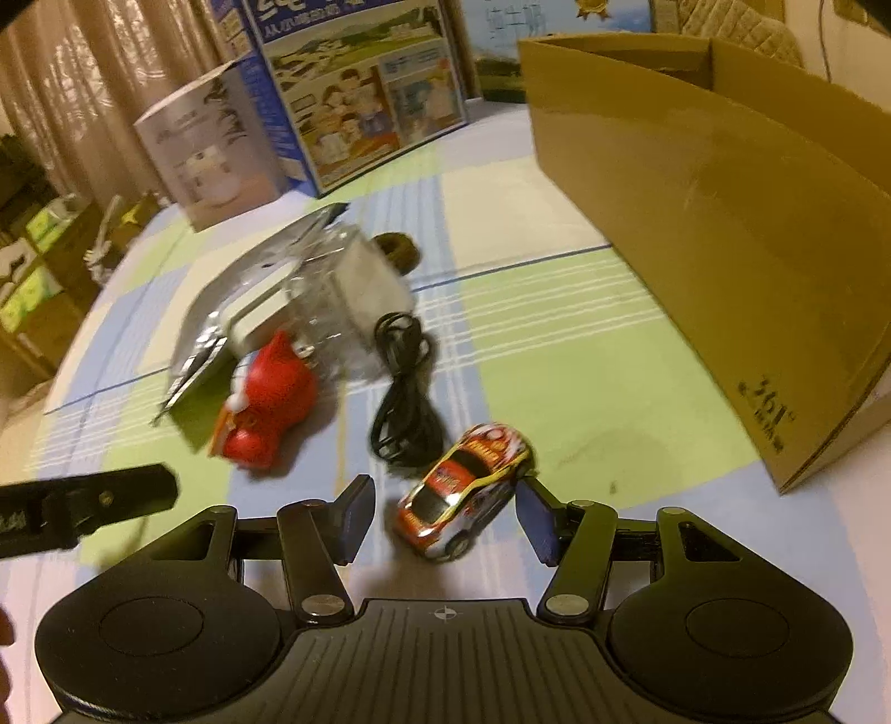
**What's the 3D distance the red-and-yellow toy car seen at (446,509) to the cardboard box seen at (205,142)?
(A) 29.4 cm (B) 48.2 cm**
B

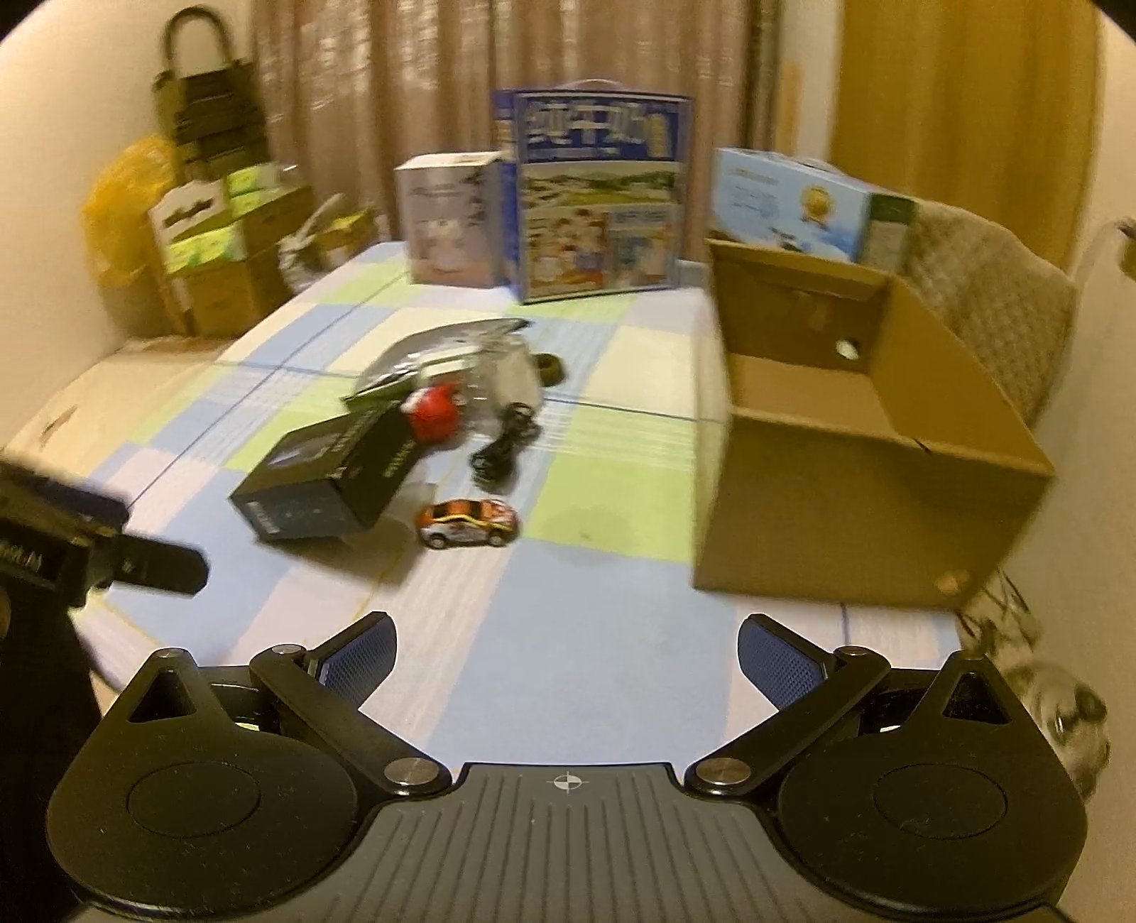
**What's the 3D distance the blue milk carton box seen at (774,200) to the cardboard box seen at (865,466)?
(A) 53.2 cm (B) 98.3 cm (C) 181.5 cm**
A

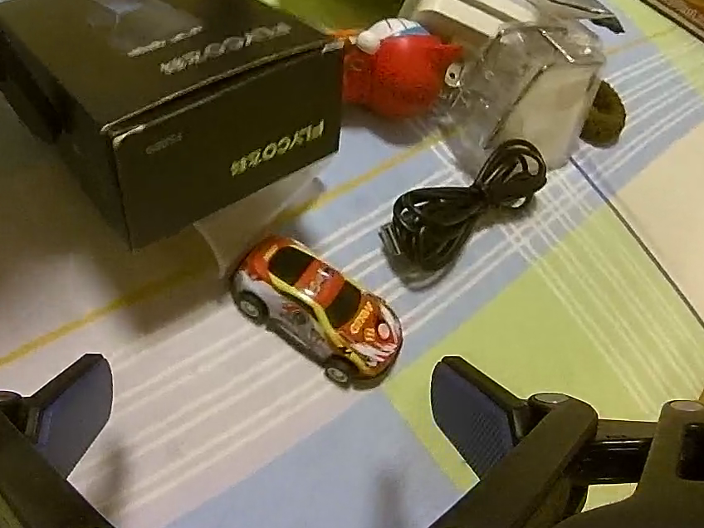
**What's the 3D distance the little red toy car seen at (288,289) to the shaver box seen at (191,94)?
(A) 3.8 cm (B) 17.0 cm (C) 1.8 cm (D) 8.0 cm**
D

